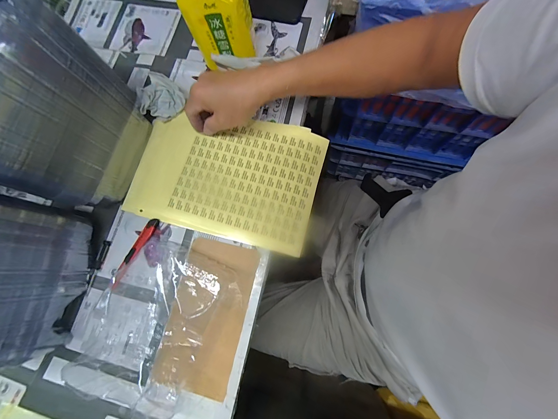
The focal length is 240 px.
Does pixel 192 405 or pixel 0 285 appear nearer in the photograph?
pixel 0 285

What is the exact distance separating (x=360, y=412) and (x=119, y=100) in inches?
38.17

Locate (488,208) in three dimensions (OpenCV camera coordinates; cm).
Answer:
(16.4, -0.1, 19.0)

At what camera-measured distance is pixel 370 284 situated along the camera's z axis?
365 mm

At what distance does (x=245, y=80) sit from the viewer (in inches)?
12.70

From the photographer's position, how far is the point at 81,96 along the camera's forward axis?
0.307 metres

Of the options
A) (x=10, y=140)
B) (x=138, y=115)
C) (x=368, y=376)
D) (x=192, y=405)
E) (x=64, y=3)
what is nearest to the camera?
(x=10, y=140)

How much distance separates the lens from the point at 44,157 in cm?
28.5

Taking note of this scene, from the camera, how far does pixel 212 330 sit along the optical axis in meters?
0.351

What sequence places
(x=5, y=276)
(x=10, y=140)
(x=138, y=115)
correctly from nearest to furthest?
(x=10, y=140), (x=5, y=276), (x=138, y=115)

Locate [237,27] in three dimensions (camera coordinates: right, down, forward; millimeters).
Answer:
(-64, -280, 373)

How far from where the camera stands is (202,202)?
0.403m

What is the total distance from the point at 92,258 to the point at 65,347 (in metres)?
0.133

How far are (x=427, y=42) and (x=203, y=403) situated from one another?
1.782 feet

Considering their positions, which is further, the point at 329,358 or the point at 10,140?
the point at 329,358

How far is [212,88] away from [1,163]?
244 millimetres

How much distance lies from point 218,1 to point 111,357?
1.744 feet

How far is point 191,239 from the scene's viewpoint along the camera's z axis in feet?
1.284

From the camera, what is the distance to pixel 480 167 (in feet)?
0.697

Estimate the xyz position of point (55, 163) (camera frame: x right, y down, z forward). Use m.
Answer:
(-0.275, -0.057, 0.298)

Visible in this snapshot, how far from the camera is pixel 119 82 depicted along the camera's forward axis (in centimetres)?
36.4

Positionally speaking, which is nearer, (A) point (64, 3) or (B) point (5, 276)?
(B) point (5, 276)

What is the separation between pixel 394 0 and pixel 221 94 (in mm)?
286
